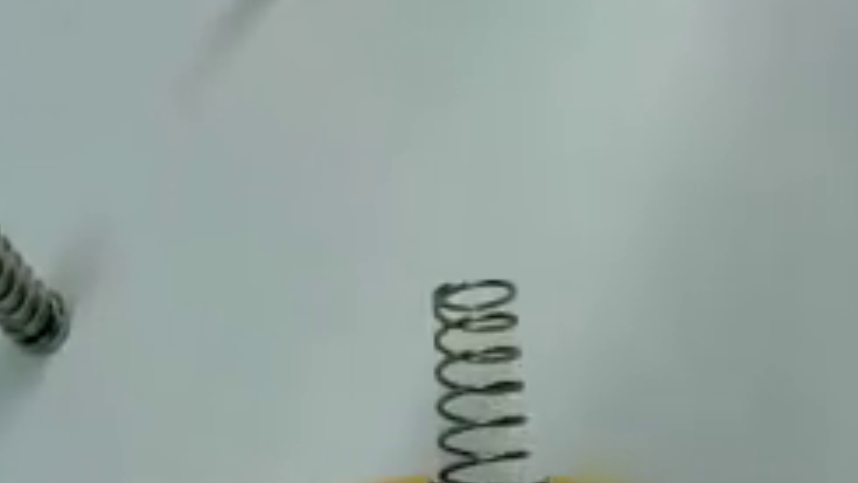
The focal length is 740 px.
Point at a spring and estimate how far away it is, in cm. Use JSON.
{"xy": [481, 400], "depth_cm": 15.3}
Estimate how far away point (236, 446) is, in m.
0.141
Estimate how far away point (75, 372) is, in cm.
14.5
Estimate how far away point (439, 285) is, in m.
0.169
